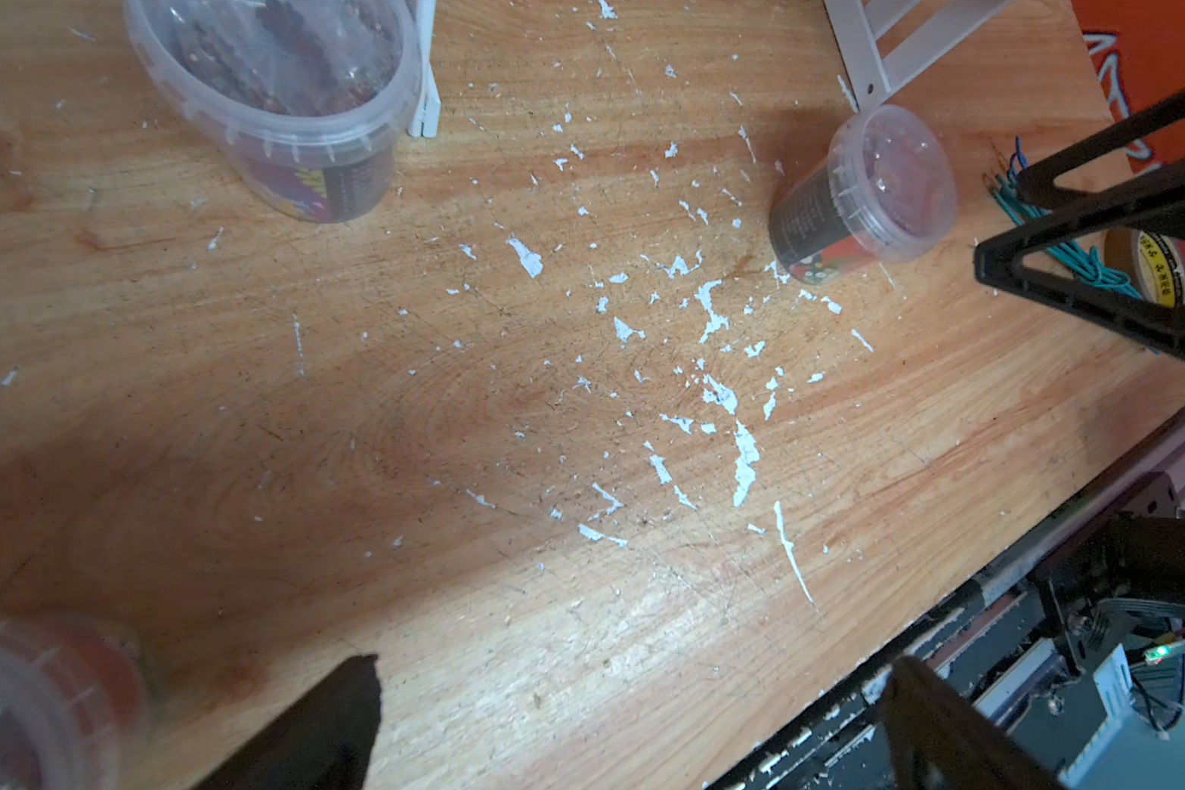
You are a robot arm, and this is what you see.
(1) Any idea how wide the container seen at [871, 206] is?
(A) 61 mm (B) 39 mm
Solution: A
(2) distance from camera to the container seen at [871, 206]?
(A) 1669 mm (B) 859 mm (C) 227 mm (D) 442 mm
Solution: C
